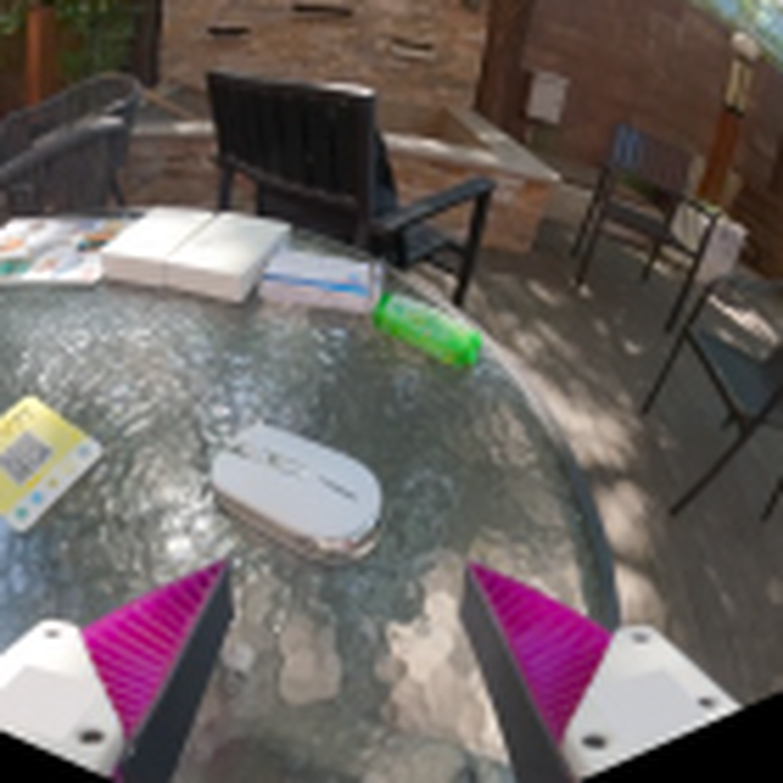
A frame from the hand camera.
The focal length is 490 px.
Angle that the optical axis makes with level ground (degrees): 41 deg
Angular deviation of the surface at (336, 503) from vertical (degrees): 83 deg
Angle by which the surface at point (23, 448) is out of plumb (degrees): 89 deg
